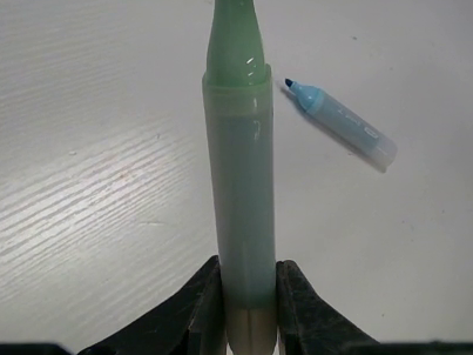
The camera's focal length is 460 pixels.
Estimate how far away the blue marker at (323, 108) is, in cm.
36.0
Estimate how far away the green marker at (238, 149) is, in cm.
9.6
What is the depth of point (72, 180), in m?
0.244
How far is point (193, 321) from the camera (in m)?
0.091
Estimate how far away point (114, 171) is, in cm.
25.8
